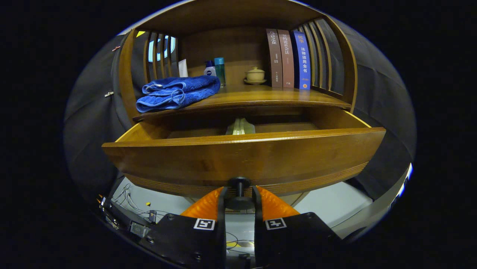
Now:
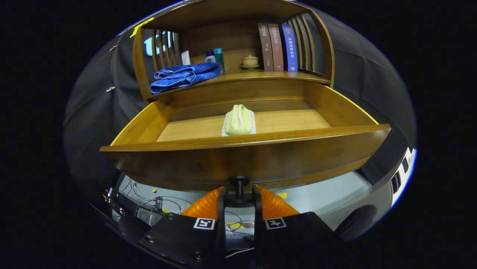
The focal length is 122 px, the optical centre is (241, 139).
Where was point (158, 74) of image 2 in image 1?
[146, 88]
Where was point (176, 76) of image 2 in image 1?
[164, 92]
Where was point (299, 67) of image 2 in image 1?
[312, 84]
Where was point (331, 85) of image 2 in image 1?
[351, 110]
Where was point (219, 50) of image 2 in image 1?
[220, 61]
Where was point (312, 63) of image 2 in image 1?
[328, 80]
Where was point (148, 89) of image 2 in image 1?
[134, 106]
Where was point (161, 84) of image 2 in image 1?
[147, 102]
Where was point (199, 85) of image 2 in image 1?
[190, 109]
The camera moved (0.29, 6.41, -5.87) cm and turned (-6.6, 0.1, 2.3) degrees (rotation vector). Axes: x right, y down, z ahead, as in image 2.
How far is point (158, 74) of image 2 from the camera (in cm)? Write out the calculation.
In image 1: (146, 88)
Lens distortion: too large to triangulate
Depth ≈ 25.5 cm
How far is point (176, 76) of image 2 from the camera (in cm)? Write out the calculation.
In image 1: (164, 92)
Lens distortion: too large to triangulate
Depth ≈ 25.6 cm
